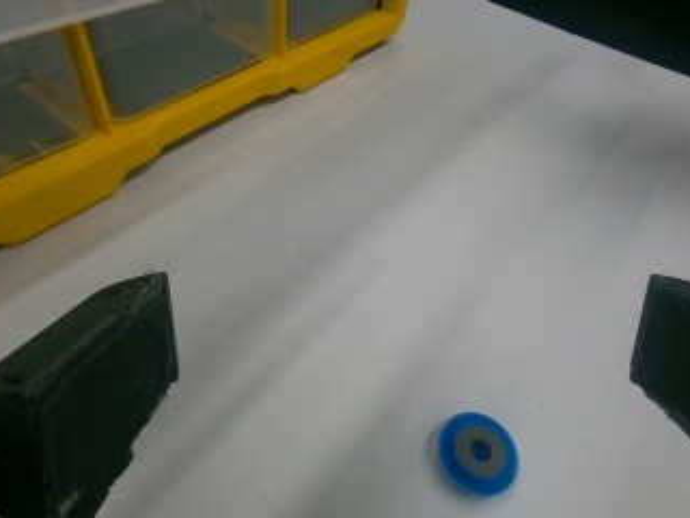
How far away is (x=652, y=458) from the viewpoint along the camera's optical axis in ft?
0.58

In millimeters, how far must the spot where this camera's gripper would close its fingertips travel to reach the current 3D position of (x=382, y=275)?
110

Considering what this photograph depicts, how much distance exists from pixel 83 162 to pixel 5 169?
2.9 centimetres

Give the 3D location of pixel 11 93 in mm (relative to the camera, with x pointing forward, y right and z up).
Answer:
(190, -132, 66)

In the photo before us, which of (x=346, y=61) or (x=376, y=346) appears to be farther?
(x=346, y=61)

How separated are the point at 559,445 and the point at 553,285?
0.08m

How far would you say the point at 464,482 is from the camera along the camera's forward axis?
0.16 meters

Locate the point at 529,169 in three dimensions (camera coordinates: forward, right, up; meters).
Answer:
(0.293, 0.118, 0.057)

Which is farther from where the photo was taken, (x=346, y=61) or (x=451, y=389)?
(x=346, y=61)

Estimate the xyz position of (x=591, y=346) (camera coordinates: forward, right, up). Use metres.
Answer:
(0.209, 0.113, -0.040)

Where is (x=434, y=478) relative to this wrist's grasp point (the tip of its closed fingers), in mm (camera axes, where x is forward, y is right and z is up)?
(52, 18, -70)

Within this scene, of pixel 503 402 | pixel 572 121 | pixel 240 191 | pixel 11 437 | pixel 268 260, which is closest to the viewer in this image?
pixel 11 437

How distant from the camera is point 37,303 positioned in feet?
0.64

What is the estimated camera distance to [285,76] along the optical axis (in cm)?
29.7

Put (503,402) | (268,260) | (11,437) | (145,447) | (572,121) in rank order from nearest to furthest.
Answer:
(11,437), (145,447), (503,402), (268,260), (572,121)

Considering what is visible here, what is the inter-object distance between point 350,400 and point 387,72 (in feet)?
0.87

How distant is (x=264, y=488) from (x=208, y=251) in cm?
10.9

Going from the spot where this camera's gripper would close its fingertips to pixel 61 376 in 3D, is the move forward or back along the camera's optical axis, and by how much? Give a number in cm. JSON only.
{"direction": "back", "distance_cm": 5.7}

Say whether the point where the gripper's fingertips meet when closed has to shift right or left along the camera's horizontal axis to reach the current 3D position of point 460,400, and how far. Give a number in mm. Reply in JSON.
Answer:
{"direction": "right", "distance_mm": 32}

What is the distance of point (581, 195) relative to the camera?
0.28 meters

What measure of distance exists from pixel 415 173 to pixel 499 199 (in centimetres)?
5.2

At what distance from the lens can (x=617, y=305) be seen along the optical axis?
227 millimetres

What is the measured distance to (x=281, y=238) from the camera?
231mm

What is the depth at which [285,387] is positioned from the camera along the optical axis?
0.594 ft

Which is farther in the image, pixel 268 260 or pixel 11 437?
pixel 268 260

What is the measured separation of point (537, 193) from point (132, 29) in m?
0.23

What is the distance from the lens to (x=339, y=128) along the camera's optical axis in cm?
29.8
